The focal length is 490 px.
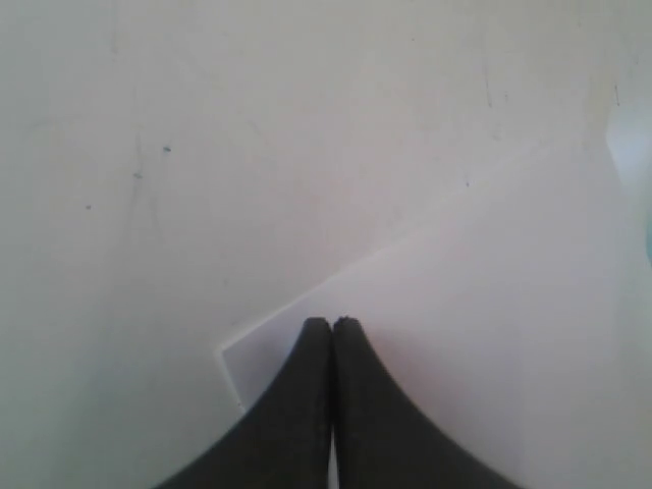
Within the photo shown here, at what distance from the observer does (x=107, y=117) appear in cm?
9.2

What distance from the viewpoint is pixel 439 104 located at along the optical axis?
0.147 m

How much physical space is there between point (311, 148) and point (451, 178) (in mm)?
51

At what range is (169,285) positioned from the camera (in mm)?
96

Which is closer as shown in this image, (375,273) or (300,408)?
(300,408)

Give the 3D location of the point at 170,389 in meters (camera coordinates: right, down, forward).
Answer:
(-0.028, 0.032, 0.095)

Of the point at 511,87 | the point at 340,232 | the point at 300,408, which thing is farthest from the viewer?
the point at 511,87

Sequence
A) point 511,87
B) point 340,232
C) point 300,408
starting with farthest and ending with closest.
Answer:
1. point 511,87
2. point 340,232
3. point 300,408

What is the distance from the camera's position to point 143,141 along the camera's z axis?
3.74 inches

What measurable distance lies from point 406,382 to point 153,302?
0.239ft

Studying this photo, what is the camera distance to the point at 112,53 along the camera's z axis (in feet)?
0.305

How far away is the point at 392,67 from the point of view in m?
0.136

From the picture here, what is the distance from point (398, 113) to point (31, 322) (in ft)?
0.328

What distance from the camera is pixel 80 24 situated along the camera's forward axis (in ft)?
0.296

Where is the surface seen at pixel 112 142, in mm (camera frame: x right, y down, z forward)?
(-38, -15, 92)

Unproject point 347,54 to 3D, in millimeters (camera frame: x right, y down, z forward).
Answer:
(8, -43, 127)

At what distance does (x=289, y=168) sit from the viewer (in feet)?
0.373

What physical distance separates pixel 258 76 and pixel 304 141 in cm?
1.8

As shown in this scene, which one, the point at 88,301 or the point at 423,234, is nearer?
the point at 88,301

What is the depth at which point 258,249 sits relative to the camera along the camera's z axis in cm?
10.8

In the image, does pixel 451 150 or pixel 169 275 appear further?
pixel 451 150

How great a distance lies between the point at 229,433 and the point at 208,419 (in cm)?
3.1

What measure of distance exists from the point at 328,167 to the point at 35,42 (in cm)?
6.5
